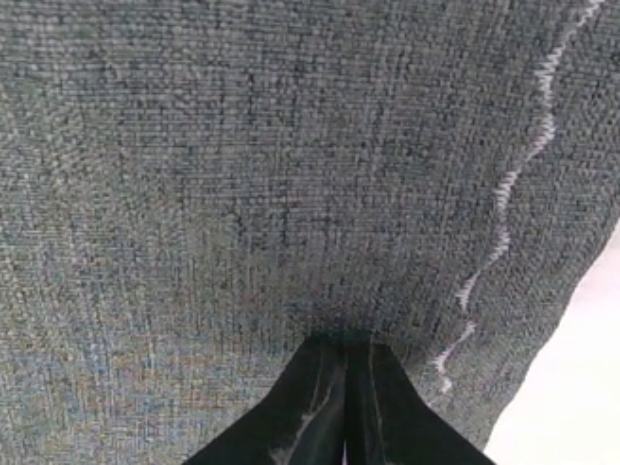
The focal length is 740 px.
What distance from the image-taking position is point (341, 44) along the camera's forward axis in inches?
3.99

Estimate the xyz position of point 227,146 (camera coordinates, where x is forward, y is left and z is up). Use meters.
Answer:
(0.111, 0.012, 0.013)

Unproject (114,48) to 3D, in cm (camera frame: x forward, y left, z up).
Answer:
(10.0, 2.5, 2.4)

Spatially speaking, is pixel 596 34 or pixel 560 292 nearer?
pixel 596 34

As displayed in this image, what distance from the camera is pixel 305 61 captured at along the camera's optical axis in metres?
0.103

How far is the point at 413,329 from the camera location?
14.2 cm

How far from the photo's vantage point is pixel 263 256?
0.125 meters

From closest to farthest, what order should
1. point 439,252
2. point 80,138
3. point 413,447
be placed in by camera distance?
point 413,447 < point 80,138 < point 439,252

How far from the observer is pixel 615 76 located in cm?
10.8

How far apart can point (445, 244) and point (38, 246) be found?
67mm

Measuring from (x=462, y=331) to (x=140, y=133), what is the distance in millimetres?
73

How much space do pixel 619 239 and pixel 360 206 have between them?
0.168 ft

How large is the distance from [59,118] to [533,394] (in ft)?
0.391

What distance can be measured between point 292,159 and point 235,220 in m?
0.015

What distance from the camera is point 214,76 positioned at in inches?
4.07

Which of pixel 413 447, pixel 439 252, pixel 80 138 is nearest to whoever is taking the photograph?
pixel 413 447

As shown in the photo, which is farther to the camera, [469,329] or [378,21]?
[469,329]

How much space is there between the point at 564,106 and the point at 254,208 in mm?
50

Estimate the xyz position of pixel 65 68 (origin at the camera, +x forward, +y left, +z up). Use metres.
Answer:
(0.101, 0.032, 0.022)

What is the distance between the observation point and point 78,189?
114 mm

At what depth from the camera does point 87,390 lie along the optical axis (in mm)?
146

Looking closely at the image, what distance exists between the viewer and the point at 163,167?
4.43 inches

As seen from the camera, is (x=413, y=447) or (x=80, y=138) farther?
(x=80, y=138)
